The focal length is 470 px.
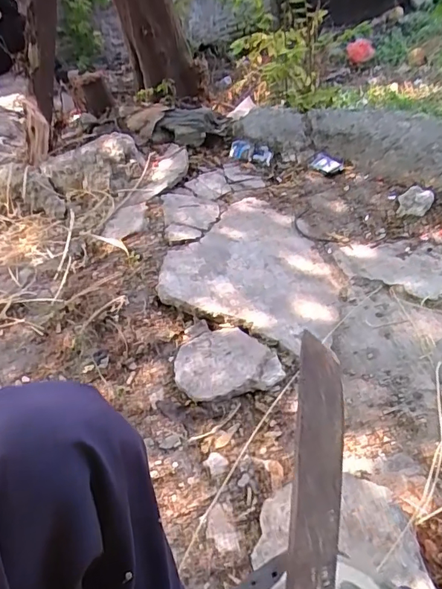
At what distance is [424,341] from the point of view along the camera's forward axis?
3.437 feet

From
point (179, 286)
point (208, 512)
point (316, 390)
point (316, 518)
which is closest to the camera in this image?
point (316, 518)

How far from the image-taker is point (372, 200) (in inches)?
59.25

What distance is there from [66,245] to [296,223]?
722 mm

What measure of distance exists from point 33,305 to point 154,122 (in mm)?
831

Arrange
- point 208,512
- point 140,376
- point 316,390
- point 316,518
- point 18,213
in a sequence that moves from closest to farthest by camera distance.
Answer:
point 316,518
point 316,390
point 208,512
point 140,376
point 18,213

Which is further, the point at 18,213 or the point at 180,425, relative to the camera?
the point at 18,213

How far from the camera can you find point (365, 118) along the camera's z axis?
175.8 centimetres

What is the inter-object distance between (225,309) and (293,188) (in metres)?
0.692

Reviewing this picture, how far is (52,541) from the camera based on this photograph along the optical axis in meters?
0.304

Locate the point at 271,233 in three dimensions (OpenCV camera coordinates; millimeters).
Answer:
(147, -179, 1382)

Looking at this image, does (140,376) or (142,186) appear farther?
(142,186)

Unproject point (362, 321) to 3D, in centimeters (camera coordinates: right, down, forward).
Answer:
(33.3, 6.5, 111.0)

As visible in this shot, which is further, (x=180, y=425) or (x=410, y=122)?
(x=410, y=122)

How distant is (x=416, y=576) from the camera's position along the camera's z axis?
2.096 ft

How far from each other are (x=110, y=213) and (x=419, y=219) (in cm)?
95.8

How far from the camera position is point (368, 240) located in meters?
1.357

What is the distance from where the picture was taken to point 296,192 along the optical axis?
161.6cm

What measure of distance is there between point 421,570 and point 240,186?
1.266 metres

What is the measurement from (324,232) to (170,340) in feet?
1.994

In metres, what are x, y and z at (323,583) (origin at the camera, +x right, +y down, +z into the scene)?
(0.060, 0.170, 0.278)

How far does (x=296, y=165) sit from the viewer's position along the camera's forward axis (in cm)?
174.3

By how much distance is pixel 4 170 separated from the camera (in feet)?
6.329
